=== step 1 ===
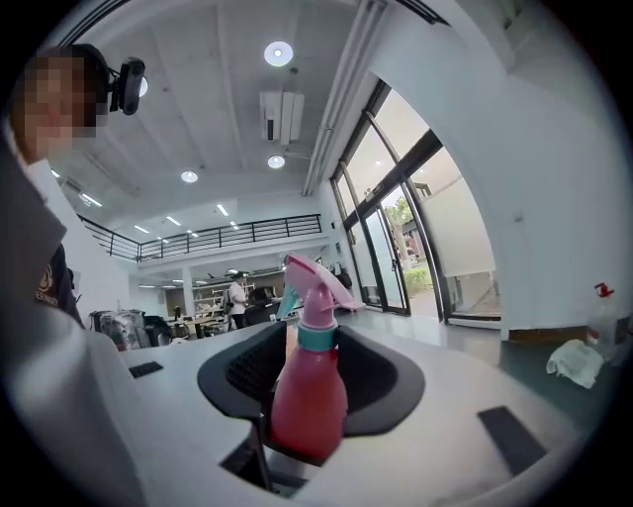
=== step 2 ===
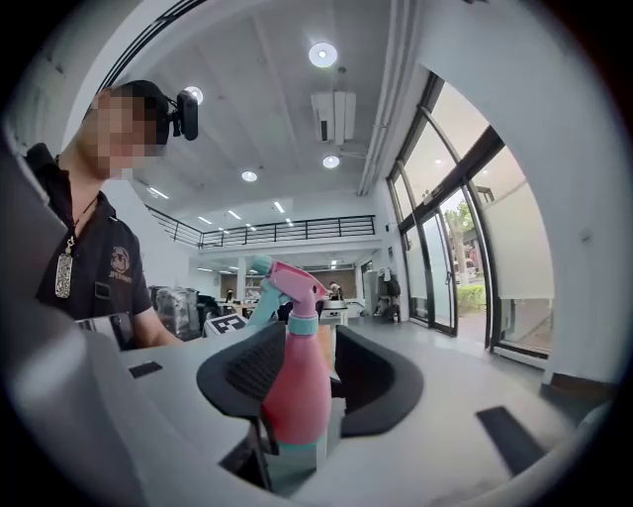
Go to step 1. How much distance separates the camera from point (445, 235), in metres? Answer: Point (445, 235) sits about 1.70 metres away.
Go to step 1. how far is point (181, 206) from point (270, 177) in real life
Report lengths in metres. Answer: approx 3.15 metres
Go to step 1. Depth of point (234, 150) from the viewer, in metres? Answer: It's about 3.36 metres away.
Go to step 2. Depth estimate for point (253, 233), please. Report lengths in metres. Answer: 5.58 metres from the camera.
